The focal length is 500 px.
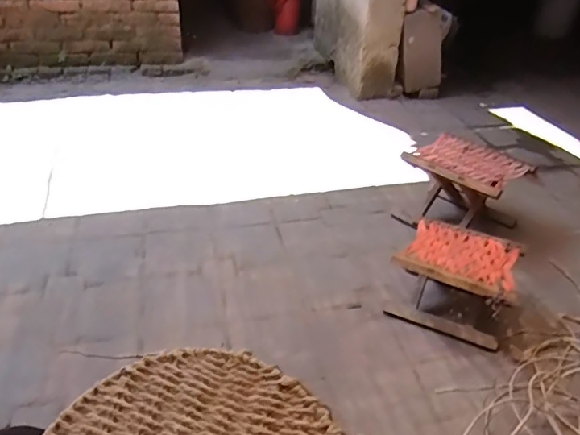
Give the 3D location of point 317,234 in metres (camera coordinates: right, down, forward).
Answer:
(0.092, 0.054, 1.662)

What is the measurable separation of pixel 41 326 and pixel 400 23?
84.94 inches

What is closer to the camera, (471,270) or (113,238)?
(471,270)

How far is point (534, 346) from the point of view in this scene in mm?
1263

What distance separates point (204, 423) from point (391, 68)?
250.6 centimetres

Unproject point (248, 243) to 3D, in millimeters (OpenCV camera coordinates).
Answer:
(-129, 81, 1567)

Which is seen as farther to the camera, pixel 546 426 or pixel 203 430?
pixel 546 426

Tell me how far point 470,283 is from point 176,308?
28.99 inches

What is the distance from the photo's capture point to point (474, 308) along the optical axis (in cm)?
136.5

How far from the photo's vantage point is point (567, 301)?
1.409 meters

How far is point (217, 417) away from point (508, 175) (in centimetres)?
137.1

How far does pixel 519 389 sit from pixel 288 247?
0.754 m

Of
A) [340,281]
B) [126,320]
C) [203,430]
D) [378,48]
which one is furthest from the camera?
[378,48]

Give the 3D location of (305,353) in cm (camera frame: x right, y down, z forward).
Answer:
(3.8, 32.5, 120.7)

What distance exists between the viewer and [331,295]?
1388mm

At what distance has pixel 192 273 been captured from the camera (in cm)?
143.2

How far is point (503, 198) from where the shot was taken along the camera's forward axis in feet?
6.234

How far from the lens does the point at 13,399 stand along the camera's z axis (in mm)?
1101

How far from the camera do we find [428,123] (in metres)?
2.471

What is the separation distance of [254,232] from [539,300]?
2.807ft

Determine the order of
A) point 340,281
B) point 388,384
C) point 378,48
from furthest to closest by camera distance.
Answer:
point 378,48
point 340,281
point 388,384

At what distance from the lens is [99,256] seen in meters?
1.459

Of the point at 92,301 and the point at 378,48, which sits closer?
the point at 92,301
